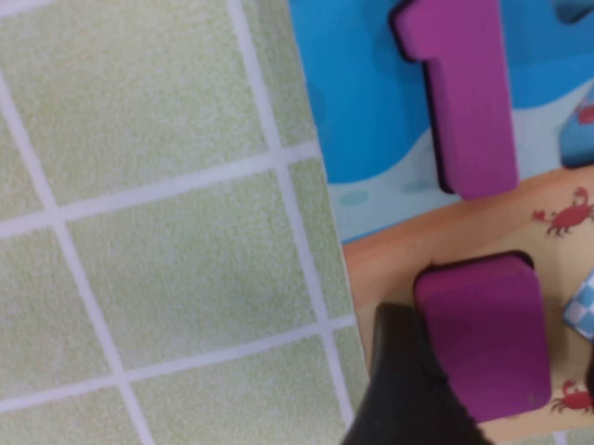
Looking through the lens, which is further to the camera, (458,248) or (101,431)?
(101,431)

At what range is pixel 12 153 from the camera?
0.384 feet

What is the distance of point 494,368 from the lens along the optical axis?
0.115 metres

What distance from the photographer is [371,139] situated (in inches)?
4.25

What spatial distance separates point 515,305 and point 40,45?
105 mm

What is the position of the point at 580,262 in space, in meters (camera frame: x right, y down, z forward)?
(0.058, 0.007, 0.117)

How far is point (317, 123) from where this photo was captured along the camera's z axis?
0.107 meters

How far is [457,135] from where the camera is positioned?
0.102 meters

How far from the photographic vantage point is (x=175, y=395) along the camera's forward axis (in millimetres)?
134

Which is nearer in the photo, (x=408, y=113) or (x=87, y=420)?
(x=408, y=113)

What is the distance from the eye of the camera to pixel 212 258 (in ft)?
0.405

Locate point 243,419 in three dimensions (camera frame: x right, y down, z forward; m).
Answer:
(-0.013, 0.046, 0.136)

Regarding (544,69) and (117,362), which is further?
(117,362)

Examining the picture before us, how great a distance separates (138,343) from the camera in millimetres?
130

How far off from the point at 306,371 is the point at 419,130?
2.41 inches

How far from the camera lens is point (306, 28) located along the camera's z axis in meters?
0.101

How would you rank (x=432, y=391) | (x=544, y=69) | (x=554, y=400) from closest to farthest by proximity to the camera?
(x=432, y=391) < (x=544, y=69) < (x=554, y=400)

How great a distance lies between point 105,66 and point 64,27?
10mm

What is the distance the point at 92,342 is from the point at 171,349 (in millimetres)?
18

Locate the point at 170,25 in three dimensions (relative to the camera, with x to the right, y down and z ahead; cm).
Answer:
(-2.5, -3.9, 11.0)

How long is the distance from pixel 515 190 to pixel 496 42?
1.17 inches

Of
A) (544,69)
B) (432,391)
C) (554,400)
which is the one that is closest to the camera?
(432,391)
